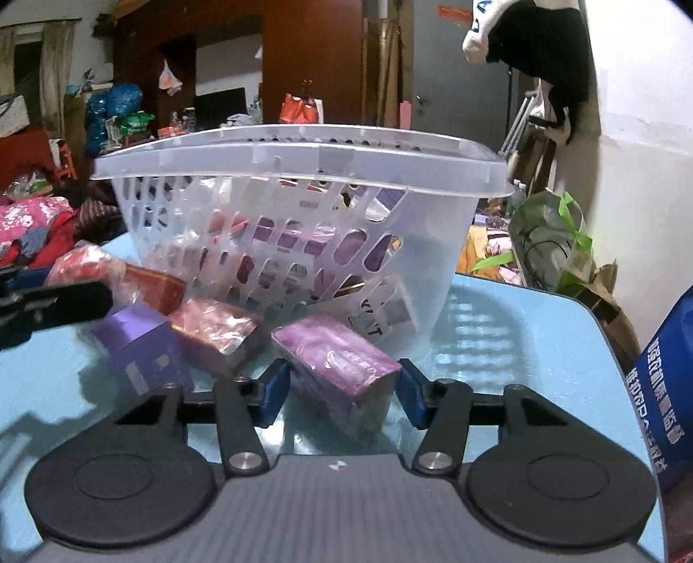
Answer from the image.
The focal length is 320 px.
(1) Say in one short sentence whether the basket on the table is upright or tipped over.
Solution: The basket is upright.
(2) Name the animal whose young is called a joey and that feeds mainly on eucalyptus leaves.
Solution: the koala
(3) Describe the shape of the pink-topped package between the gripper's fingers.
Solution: a rectangular box
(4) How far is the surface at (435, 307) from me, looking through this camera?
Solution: 18.1 centimetres
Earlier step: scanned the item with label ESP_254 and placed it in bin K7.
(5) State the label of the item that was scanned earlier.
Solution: ESP_254
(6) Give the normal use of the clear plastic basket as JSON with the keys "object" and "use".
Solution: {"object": "clear plastic basket", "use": "holding and storing items"}
